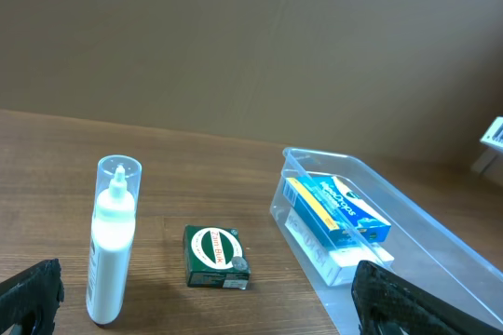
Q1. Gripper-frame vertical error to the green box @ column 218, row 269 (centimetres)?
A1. 15.1 centimetres down

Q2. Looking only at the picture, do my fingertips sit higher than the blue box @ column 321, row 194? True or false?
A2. False

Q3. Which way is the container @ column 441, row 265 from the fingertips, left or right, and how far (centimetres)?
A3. 24.7 centimetres right

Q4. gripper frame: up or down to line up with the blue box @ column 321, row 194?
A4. Down

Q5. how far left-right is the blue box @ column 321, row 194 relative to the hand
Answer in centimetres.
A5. 13.9 centimetres right

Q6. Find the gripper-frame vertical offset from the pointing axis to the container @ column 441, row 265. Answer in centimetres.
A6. 16.1 centimetres down

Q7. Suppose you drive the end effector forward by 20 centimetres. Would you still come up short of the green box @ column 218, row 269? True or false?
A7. False

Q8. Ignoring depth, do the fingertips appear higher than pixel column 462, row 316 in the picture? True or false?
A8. True

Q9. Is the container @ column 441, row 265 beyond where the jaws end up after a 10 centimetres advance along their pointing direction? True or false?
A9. True

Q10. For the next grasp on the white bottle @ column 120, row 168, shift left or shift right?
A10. Left

